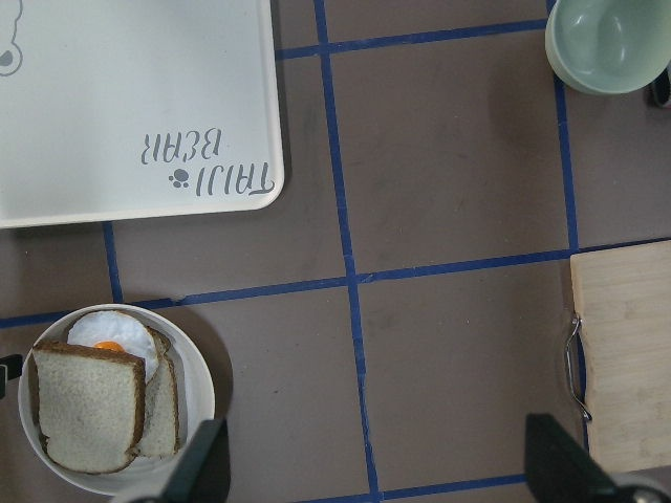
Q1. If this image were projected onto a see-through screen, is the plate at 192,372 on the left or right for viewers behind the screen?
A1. right

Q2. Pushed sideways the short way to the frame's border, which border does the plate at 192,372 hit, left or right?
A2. left

